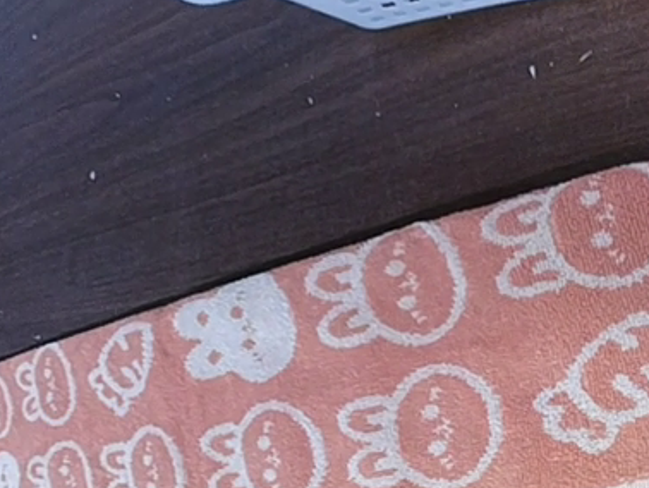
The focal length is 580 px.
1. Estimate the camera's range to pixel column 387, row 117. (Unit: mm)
255mm.
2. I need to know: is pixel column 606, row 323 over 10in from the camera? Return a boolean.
False
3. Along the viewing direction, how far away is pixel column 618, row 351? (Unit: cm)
18.2cm.
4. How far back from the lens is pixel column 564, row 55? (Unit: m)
0.220m.
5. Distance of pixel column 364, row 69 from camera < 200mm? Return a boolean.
False
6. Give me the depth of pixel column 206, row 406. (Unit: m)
0.266m.
